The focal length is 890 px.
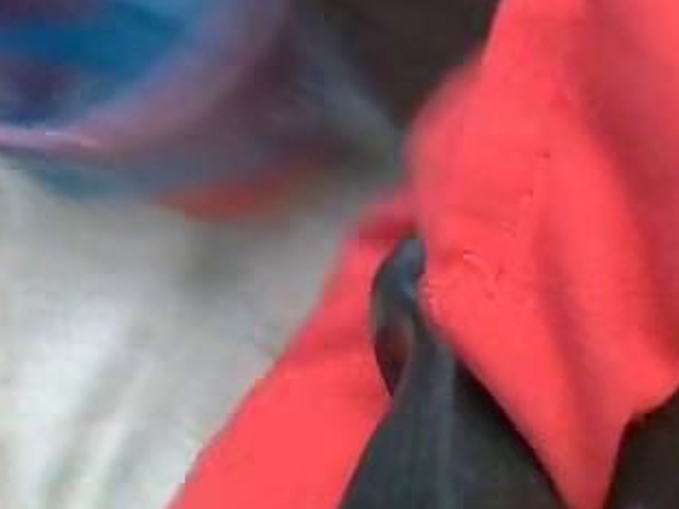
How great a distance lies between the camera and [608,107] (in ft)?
0.220

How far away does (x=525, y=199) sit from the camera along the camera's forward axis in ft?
0.217

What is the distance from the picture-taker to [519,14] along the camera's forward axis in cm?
7.4

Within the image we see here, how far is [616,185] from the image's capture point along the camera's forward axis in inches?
2.57

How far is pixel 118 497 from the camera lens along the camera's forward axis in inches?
30.61

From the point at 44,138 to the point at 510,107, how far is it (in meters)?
0.518

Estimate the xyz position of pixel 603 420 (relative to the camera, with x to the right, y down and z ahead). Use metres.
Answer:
(0.018, 0.012, 0.060)

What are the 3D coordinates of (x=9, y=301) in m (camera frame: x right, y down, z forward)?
(-0.295, 0.042, 0.858)

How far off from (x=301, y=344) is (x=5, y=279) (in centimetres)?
79.8

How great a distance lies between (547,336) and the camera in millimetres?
62

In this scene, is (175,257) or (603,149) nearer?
(603,149)

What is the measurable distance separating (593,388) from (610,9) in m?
0.030

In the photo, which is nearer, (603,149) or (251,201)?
(603,149)

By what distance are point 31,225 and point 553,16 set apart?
85.4 cm

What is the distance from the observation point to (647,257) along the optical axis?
0.063m

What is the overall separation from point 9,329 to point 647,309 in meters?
0.851

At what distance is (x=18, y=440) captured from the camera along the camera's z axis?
32.26 inches

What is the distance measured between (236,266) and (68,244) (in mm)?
163

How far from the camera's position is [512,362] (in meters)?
0.061

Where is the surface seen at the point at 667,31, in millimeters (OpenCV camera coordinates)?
(25, -17, 66)
